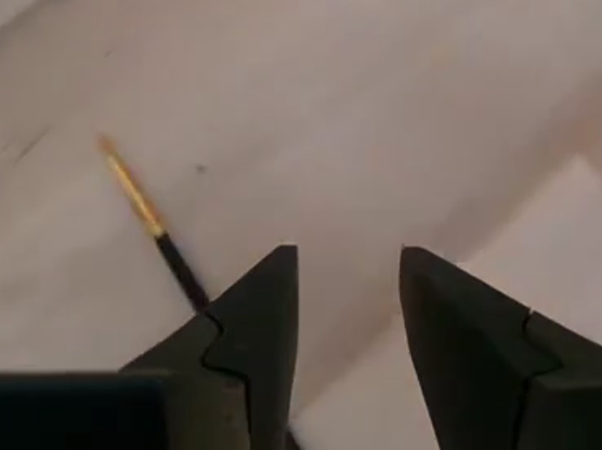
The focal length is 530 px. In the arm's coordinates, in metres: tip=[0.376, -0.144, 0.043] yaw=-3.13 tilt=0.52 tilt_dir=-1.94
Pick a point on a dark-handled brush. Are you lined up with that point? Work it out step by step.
Dark-handled brush: pixel (152, 224)
Spot straight below the gripper: (308, 268)
Error right in the image ≈ -0.044 m
Error up in the image ≈ 0.013 m
Image right, in the arm's axes = (cos(yaw), sin(yaw)) = (cos(-3.13), sin(-3.13)) = (-1.000, -0.012)
Image up, in the arm's axes = (-sin(yaw), cos(yaw)) = (0.012, -1.000)
Move = error right × image right + error up × image up = -0.044 × (-1.000, -0.012) + 0.013 × (0.012, -1.000) = (0.044, -0.012) m
Target = tip + move = (0.376, -0.144) + (0.044, -0.012) = (0.420, -0.156) m
Length of the move = √(0.044² + (-0.012)²) = 0.046 m
Lined up (within 0.02 m)? 0.046 ≥ 0.02, so no
